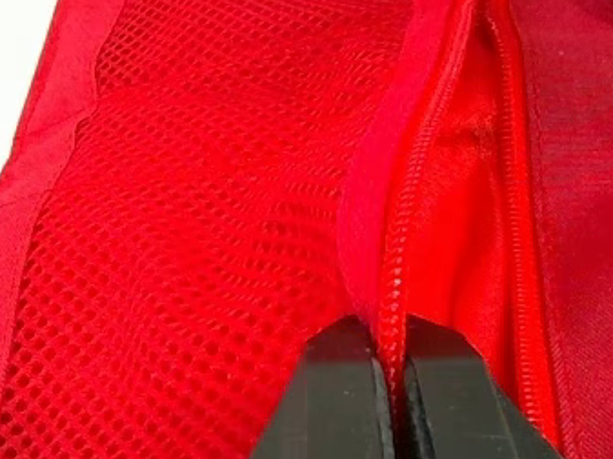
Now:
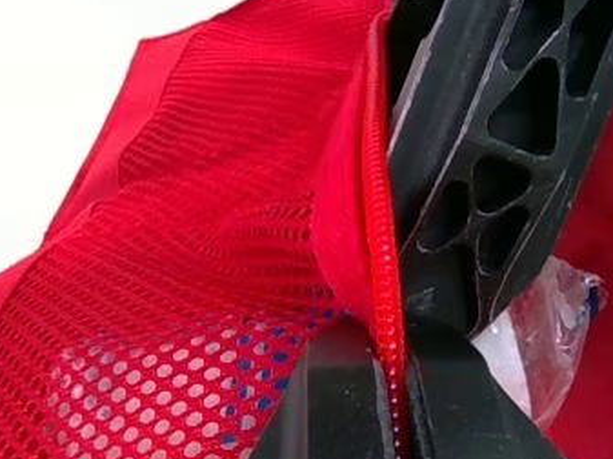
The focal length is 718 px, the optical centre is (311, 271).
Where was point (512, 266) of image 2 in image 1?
moved
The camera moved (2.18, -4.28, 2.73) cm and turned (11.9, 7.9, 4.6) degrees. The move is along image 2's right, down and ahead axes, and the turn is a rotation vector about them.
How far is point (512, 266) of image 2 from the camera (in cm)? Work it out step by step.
Match in image 1: it moved, so can't triangulate
Depth ≈ 10.4 cm
